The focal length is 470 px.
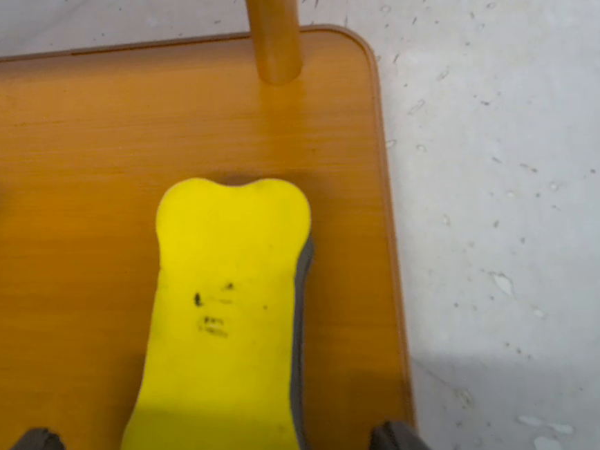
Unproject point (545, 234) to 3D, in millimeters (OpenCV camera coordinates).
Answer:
(65, 2, 144)

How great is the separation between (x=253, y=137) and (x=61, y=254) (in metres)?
0.069

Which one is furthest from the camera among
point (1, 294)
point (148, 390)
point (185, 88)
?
point (185, 88)

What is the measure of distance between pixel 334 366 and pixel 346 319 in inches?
0.45

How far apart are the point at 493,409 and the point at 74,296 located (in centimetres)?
11.4

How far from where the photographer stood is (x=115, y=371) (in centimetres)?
12.2

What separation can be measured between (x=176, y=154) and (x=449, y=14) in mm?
108

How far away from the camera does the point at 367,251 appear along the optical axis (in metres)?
0.133

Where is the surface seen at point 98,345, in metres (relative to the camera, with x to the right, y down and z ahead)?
(-0.056, 0.031, 0.124)

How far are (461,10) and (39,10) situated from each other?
172 millimetres

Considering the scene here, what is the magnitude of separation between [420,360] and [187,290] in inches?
2.53

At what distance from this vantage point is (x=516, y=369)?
13.2cm

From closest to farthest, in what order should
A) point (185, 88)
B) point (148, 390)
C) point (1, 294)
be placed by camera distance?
point (148, 390) → point (1, 294) → point (185, 88)

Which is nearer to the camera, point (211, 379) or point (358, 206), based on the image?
point (211, 379)

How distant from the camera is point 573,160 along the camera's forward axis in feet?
0.499

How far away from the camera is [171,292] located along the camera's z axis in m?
0.107

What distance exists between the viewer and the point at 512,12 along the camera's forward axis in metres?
0.172

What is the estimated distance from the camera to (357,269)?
13.1cm

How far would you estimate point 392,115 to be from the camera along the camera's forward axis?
0.522ft

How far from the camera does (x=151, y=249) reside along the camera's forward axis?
13.4 centimetres

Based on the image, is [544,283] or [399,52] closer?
[544,283]

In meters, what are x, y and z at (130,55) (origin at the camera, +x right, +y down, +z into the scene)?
(-0.063, -0.059, 0.161)

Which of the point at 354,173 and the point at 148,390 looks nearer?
the point at 148,390
